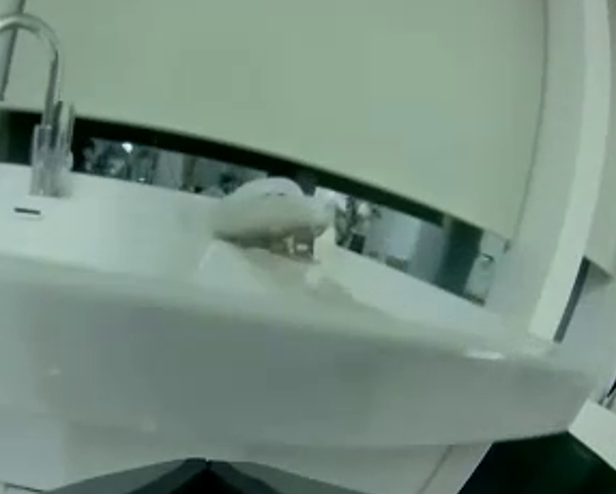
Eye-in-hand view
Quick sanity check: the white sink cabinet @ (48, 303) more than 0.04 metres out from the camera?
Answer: yes
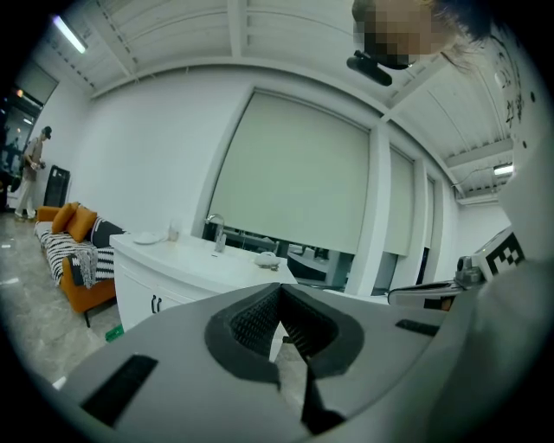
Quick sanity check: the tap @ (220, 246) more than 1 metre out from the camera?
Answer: no
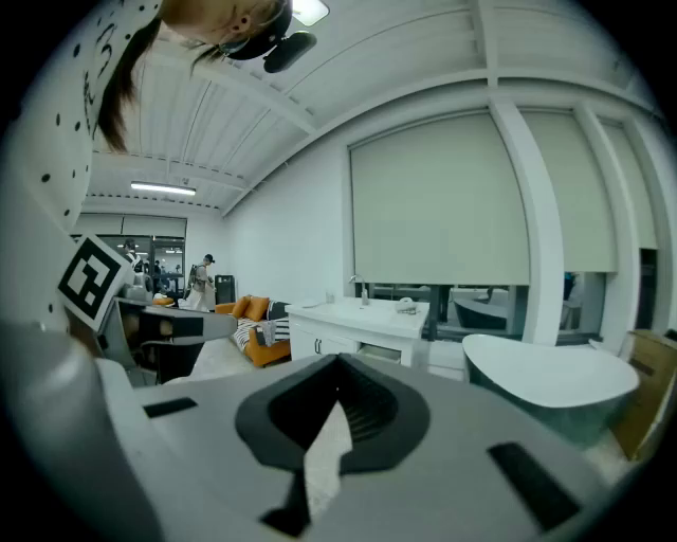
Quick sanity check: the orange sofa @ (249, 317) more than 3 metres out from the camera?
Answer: no
